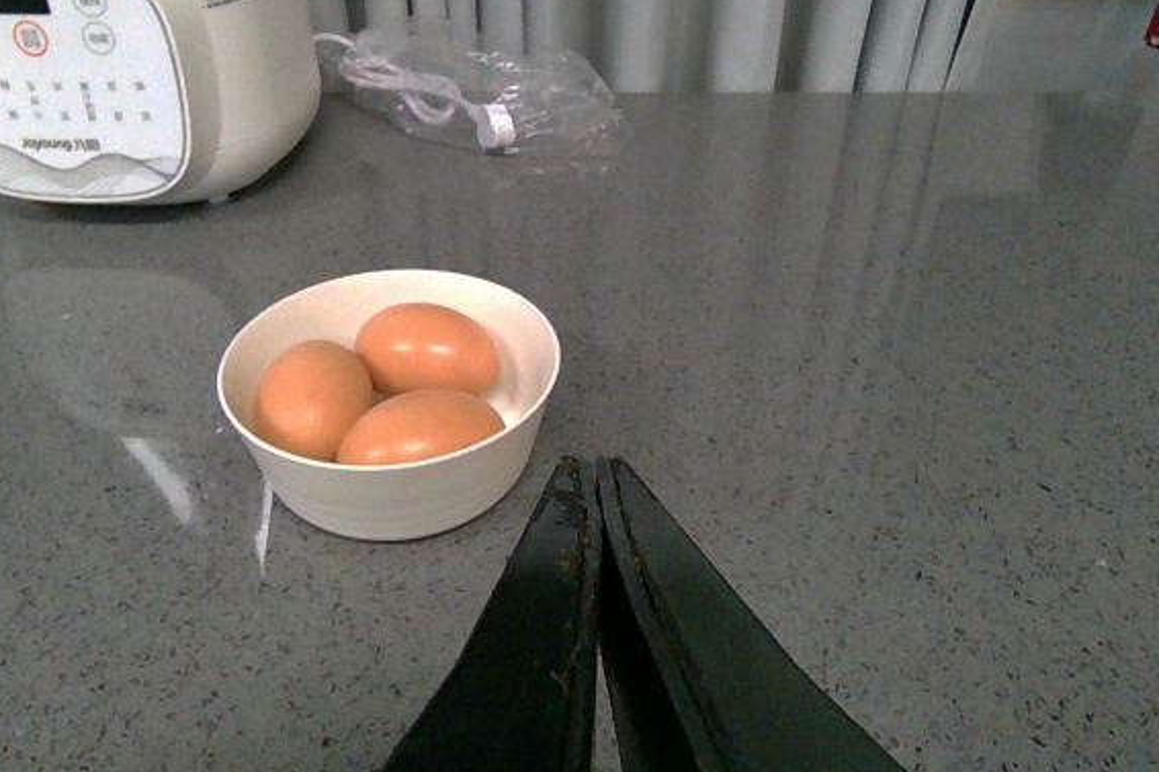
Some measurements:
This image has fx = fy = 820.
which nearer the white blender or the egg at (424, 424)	egg
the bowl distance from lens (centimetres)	25
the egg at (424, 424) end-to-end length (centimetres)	5
